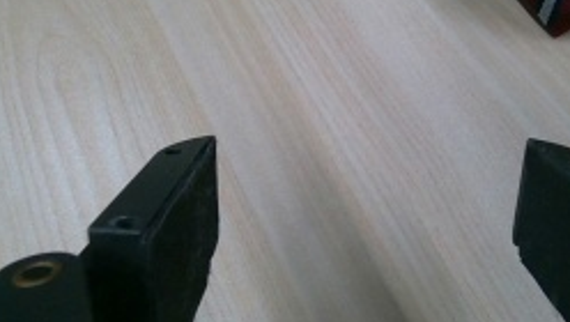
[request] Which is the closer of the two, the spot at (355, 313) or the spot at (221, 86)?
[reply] spot at (355, 313)
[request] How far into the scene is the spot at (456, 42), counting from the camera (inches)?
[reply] 6.1
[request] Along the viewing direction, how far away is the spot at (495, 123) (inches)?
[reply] 5.7
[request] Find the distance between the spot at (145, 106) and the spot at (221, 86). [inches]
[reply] 1.0
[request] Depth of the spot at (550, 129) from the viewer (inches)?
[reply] 5.6
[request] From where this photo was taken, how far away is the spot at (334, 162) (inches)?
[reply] 5.8
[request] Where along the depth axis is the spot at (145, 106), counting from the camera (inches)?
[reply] 6.4
